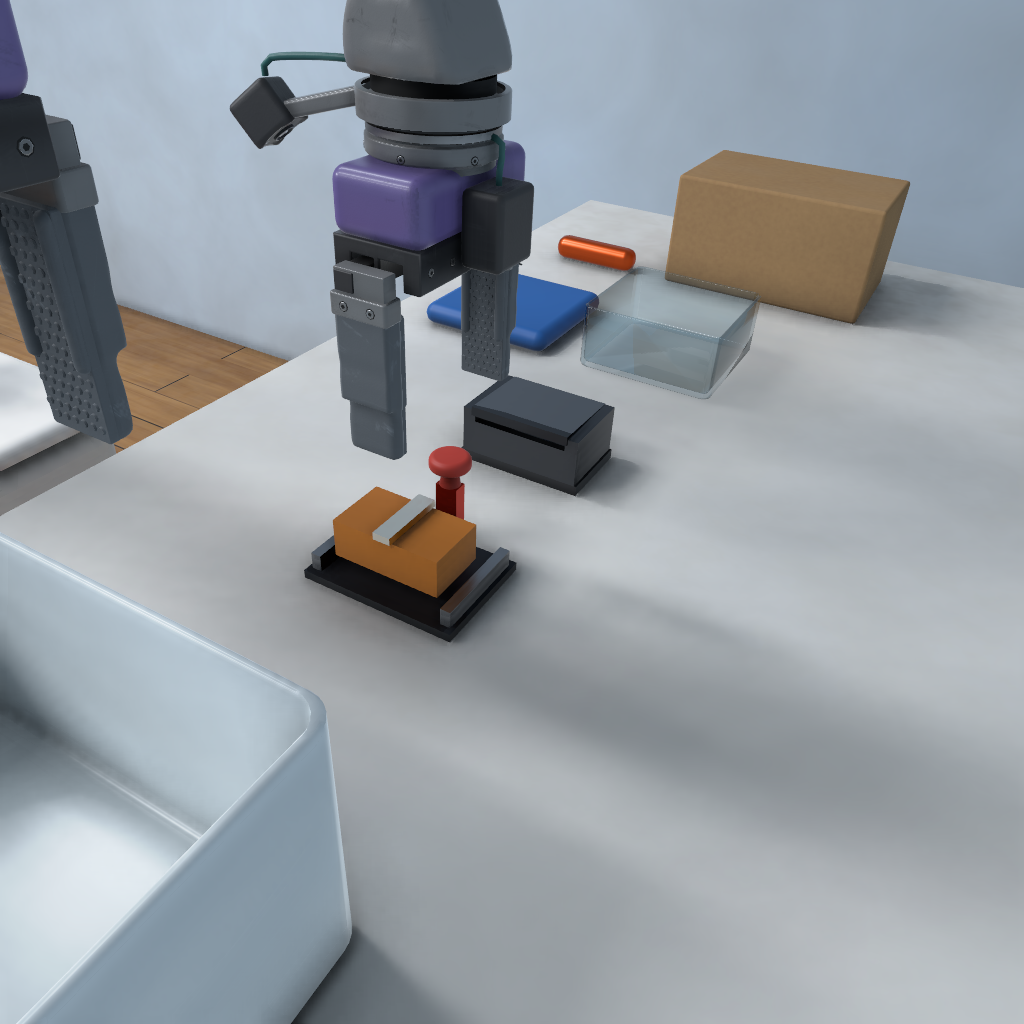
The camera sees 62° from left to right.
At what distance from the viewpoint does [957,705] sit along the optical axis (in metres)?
0.48

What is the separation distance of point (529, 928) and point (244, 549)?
313 mm

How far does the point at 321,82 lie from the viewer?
6.987ft

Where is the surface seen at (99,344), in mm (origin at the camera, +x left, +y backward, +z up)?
(125, -260, 51)

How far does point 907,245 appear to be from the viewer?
5.434 ft

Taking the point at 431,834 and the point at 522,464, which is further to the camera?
the point at 522,464

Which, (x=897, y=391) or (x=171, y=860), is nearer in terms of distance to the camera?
(x=171, y=860)

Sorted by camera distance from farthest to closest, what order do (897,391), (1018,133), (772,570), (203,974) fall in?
(1018,133) → (897,391) → (772,570) → (203,974)

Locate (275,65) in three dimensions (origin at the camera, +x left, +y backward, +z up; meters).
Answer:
(0.598, -2.172, 1.130)

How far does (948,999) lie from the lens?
1.159 ft

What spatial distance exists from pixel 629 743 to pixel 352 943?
169 mm

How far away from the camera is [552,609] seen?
1.755ft

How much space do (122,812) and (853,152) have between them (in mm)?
1690

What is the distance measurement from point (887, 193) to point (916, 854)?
740mm

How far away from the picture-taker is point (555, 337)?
0.84m

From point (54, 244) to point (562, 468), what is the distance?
42.7 centimetres

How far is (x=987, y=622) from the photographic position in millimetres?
544

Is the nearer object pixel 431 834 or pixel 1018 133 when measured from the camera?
pixel 431 834

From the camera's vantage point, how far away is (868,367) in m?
0.84

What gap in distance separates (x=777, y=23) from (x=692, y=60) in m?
0.17

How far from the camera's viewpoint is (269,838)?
0.883ft

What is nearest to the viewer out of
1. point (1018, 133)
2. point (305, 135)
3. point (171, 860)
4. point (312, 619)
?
point (171, 860)

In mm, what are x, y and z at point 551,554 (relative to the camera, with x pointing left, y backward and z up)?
(-27, -579, -29)
